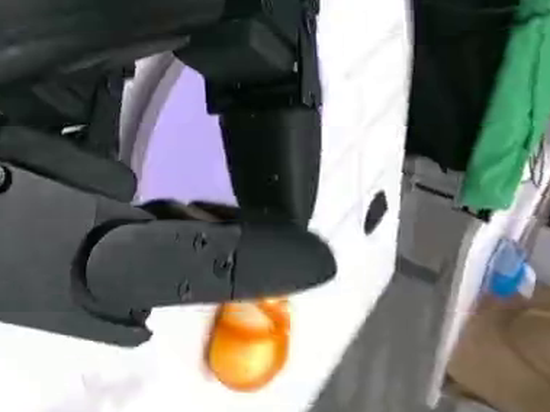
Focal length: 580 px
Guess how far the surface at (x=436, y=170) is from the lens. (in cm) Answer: Depth: 97.4cm.
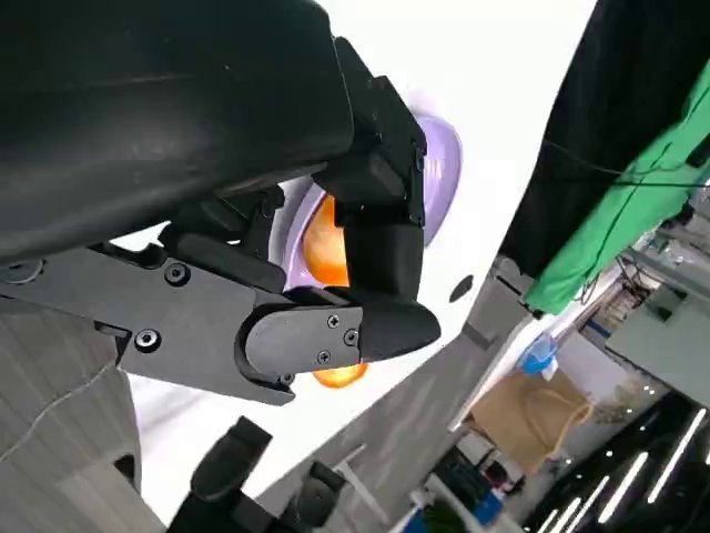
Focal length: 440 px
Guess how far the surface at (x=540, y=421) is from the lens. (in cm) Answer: Depth: 128.3cm.
